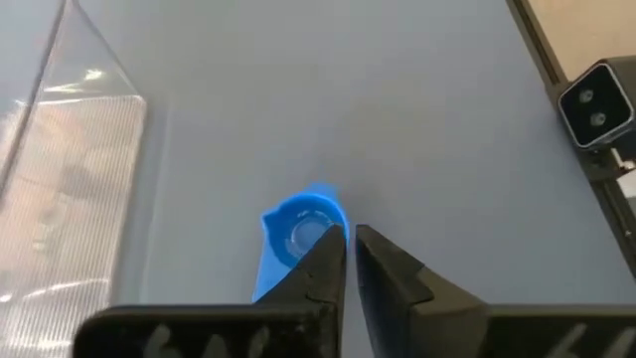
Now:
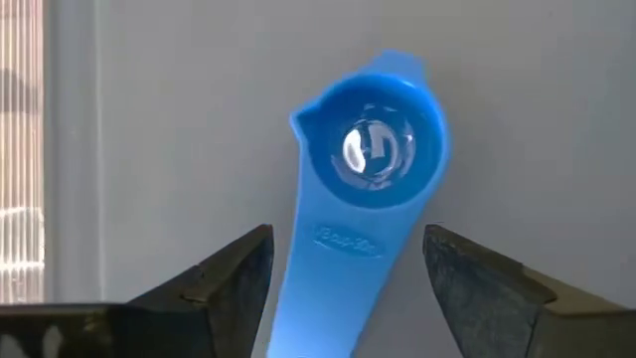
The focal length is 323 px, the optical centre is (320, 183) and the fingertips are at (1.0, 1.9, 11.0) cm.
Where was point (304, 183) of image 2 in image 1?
[265, 257]
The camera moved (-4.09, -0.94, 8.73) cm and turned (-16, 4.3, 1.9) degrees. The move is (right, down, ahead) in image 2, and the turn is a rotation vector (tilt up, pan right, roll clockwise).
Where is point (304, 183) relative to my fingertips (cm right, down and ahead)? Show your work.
In image 1: (265, 257)
Lens distortion: small
Corrected for the turn = (265, 257) rotated by (16, -4.3, -1.9) degrees = (242, 168)
Shift in x = 242 - 304 = -62 px
Pixels from centre = 242 - 320 = -78 px
Depth = (focal length · move right - pixels from centre · move ahead) / shift = (323 · (-4.09) - (-78) · 8.73) / (-62) = (-1321.07 - (-680.94)) / (-62) = -640.13 / (-62) = 10.3 cm
Right of the camera = (x - centre x) · depth / focal length = (304 - 320) · 10.3 / 323 = -0.5 cm
Down from the camera = (y - centre y) · depth / focal length = (183 - 183) · 10.3 / 323 = 0.0 cm
From the fingertips = (right, down, depth) - fingertips = (-0.5, 0.0, 10.3) - (1.0, 1.9, 11.0) = (-1.5, -1.9, -0.7) cm
Would closing now pinch that exact spot? no
